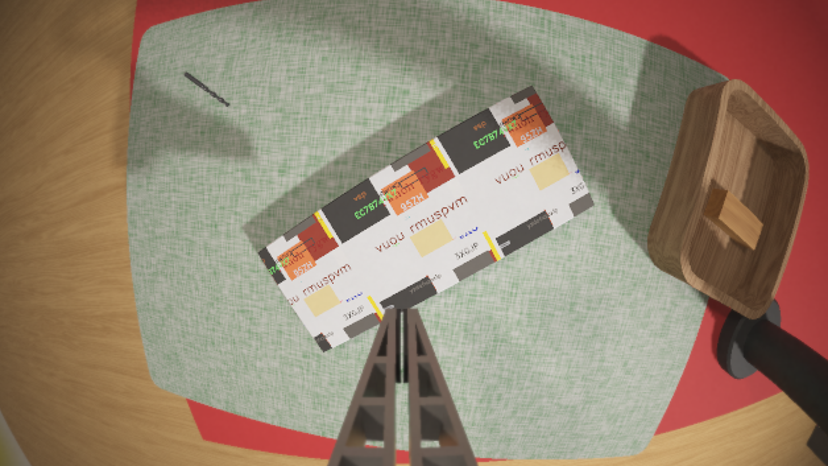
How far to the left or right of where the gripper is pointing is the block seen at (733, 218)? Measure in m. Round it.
right: 0.26
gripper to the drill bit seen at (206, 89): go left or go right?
left
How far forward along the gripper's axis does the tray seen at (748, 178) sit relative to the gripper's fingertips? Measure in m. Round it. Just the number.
0.10
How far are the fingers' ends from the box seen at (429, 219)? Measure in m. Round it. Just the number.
0.10
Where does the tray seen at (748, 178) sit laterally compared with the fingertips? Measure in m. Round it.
right: 0.31
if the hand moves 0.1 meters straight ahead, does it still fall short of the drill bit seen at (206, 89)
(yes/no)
yes
